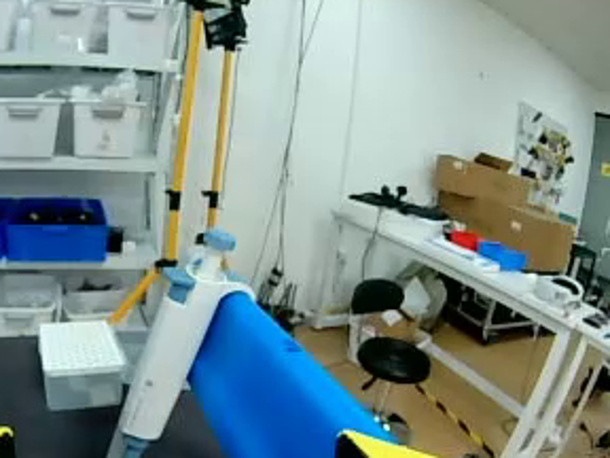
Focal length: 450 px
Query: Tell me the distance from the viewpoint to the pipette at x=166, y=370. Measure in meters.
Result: 0.246 meters.
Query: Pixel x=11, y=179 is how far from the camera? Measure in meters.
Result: 1.883 meters.
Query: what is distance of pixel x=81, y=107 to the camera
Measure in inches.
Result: 58.4 inches.
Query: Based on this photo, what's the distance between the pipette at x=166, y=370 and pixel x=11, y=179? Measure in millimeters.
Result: 2159 millimeters.
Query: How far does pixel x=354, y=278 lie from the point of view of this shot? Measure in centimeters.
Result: 307.2 centimeters.
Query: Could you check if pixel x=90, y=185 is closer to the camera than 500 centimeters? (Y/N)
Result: Y.
